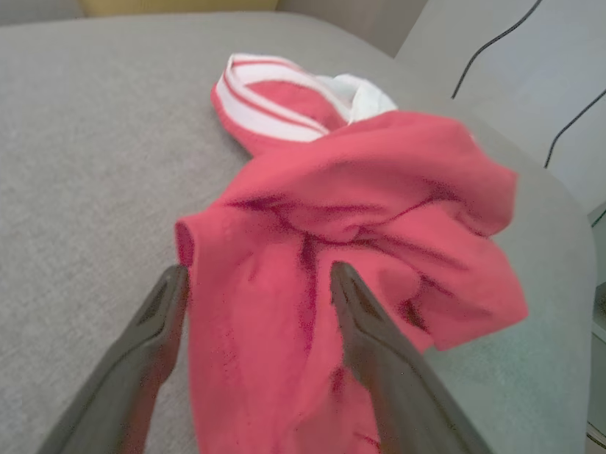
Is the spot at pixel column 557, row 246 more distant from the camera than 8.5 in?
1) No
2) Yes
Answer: 2)
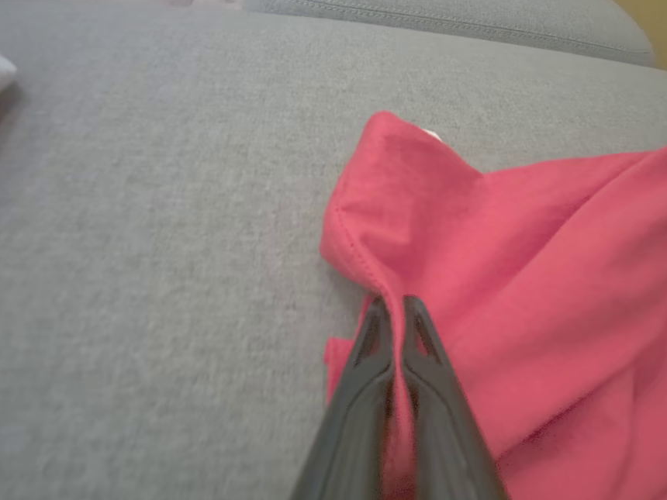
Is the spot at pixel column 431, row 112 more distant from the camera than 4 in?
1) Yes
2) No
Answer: 1)
